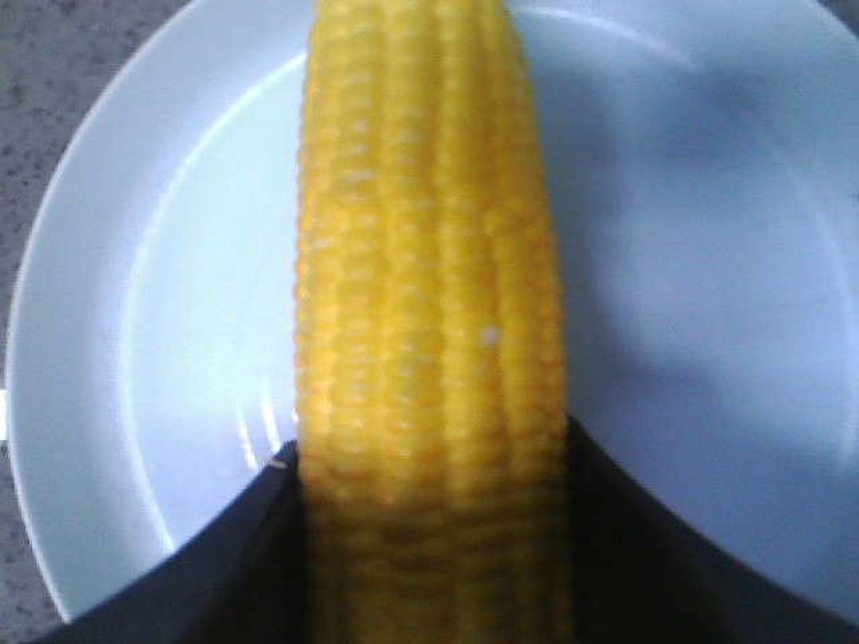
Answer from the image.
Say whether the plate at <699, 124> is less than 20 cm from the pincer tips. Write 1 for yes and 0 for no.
1
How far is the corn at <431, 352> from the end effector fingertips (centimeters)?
3.5 cm.
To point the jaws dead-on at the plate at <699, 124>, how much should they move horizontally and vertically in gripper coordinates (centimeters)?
Right by 5.1 cm; up by 5.8 cm.
